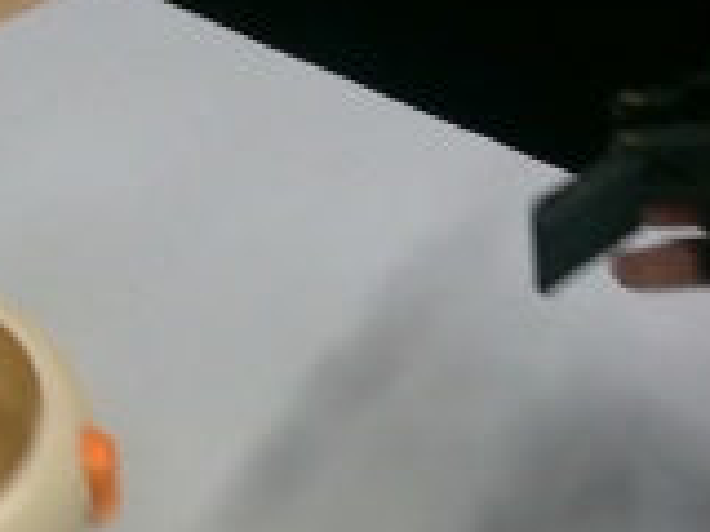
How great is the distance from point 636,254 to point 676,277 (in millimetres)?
13

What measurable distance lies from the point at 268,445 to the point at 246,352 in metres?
0.047

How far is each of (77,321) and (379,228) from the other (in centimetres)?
16.6

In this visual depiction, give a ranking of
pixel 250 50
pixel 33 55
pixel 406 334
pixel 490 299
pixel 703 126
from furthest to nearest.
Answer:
pixel 250 50, pixel 33 55, pixel 490 299, pixel 406 334, pixel 703 126

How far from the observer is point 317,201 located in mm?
474

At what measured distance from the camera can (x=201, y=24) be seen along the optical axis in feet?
1.942

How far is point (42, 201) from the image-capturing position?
411 mm

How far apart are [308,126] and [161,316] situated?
187 millimetres

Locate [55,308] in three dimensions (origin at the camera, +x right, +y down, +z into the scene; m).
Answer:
(-0.116, 0.016, 0.361)

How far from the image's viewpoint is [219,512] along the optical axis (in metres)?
0.310

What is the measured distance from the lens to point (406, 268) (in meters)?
0.450

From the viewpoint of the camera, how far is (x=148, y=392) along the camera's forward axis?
1.119 feet

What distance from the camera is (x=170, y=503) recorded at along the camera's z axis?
0.307 metres

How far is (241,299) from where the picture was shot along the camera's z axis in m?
0.399

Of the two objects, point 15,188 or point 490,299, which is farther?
point 490,299

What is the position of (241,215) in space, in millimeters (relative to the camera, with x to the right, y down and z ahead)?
(-54, -24, 446)

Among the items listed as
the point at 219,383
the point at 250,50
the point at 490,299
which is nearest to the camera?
the point at 219,383

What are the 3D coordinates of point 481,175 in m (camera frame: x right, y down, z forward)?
(0.066, -0.049, 0.541)

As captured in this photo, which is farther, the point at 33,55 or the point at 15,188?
the point at 33,55

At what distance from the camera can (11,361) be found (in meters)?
0.221

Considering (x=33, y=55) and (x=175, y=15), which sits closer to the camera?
(x=33, y=55)

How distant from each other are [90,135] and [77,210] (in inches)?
2.50

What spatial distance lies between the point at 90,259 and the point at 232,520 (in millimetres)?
137
